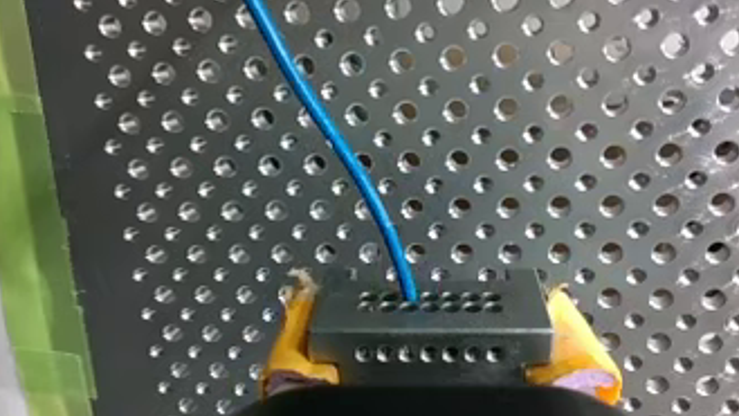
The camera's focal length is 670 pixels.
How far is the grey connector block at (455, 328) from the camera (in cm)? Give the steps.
Physical span ≈ 4.2 cm
Edge pixels: (311, 328), (551, 328)
Span in pixels = 551 − 311 = 240 px
Distance = focal length × physical span ÷ span in pixels = 670 × 4.2 ÷ 240 = 11.7 cm
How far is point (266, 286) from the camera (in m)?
0.305
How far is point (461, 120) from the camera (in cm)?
26.5
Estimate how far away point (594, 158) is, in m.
0.262
